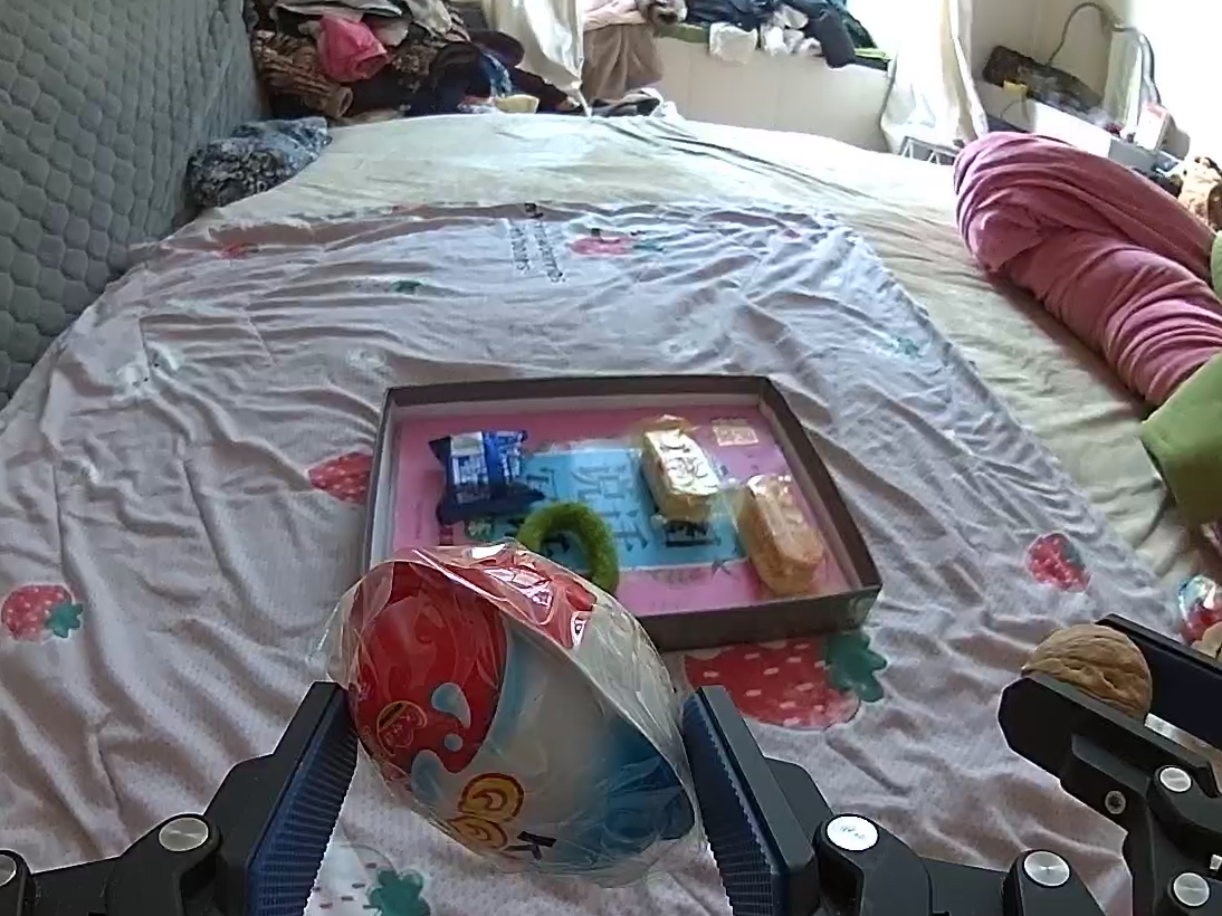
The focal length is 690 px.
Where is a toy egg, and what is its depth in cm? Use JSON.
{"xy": [508, 698], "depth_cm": 9.8}
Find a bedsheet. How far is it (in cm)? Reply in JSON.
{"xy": [452, 159], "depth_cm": 114.1}
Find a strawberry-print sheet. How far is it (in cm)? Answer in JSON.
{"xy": [92, 622], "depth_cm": 37.2}
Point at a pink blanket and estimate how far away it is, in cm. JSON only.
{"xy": [1067, 225], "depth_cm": 65.6}
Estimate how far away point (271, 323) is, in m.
0.635
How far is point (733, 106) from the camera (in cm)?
239.0
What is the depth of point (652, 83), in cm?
230.7
